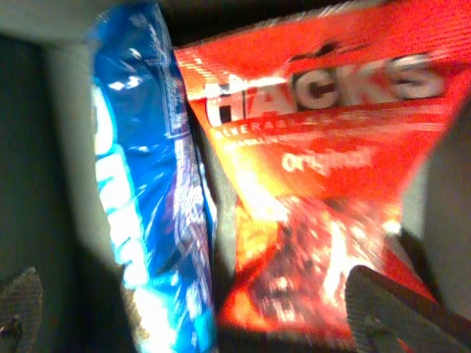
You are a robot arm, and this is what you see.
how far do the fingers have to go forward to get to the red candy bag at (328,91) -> Approx. 2.3 inches.
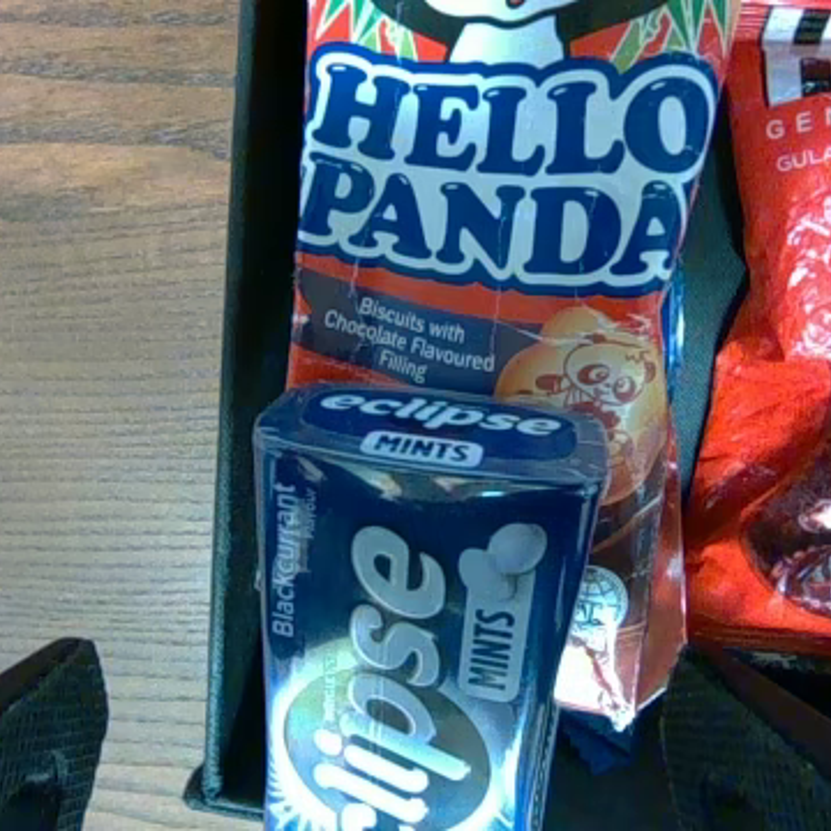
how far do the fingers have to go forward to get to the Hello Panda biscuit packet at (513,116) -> Approx. 1.1 inches.
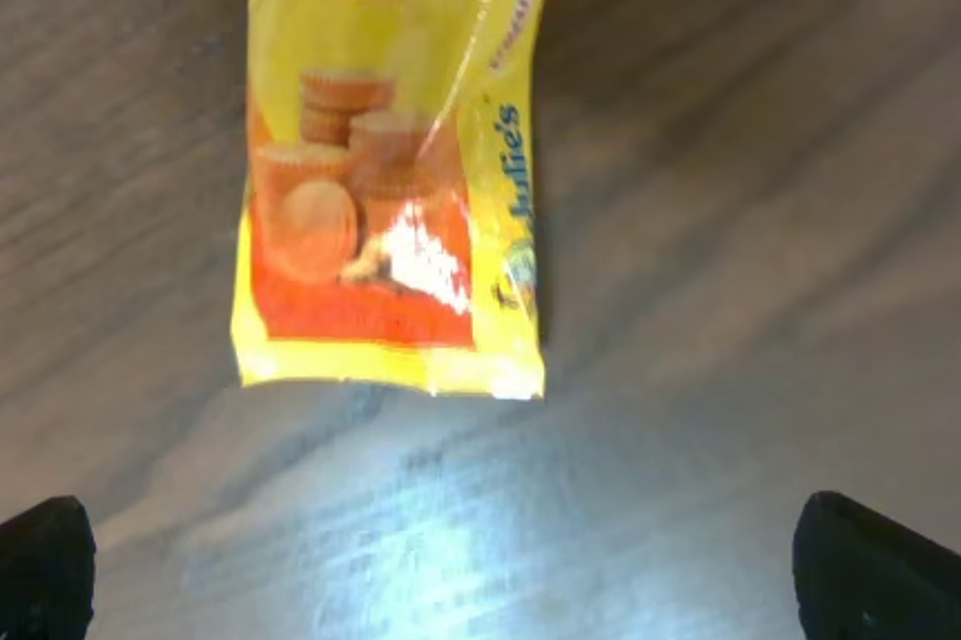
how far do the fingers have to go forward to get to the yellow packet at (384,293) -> Approx. 2.2 inches.
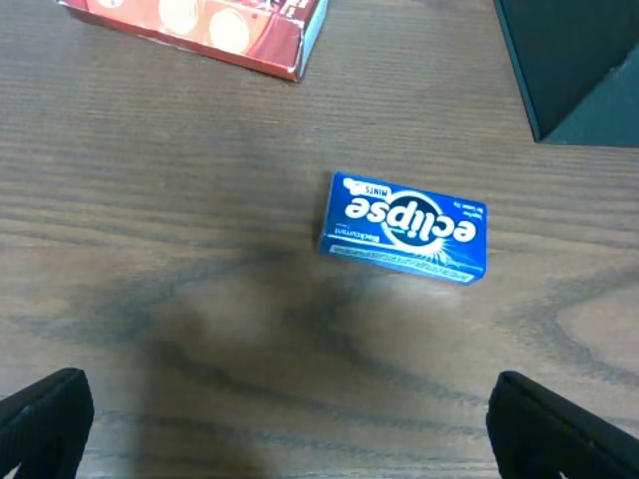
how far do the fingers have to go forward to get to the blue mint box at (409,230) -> Approx. 4.3 inches.
